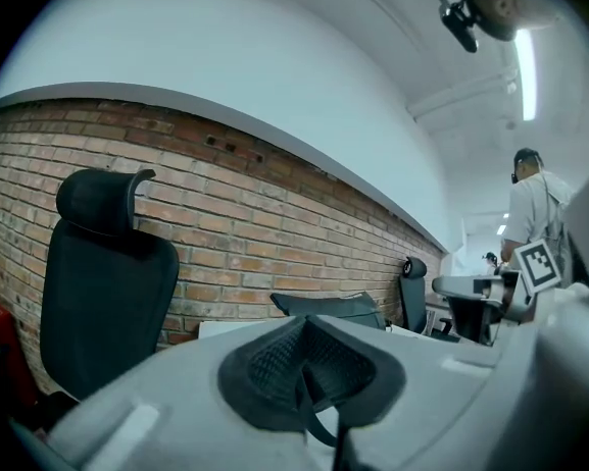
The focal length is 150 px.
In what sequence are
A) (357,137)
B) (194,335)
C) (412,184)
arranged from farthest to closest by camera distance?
(412,184), (357,137), (194,335)

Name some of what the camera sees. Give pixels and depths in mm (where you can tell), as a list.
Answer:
- person (536, 208)
- bag (327, 309): 287 mm

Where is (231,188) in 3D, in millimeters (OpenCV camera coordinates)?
(-224, -168, 520)

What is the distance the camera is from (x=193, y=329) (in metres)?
0.426

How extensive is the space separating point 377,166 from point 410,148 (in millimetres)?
795

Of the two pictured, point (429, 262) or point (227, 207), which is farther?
point (429, 262)

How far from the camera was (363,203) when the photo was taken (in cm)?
86.2

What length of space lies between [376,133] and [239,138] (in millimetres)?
781

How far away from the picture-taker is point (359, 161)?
0.658m

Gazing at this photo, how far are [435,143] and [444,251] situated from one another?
5.825ft

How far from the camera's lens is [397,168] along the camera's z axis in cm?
86.6

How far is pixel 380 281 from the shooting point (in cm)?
92.9

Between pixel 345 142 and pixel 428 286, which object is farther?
pixel 428 286

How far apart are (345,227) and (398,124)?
1.115 m

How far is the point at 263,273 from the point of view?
56.3 cm

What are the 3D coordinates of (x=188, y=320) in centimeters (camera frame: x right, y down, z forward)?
(-36.0, 28.0, 42.3)

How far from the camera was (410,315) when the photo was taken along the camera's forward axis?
0.849 metres

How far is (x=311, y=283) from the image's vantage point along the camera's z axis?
0.662 metres
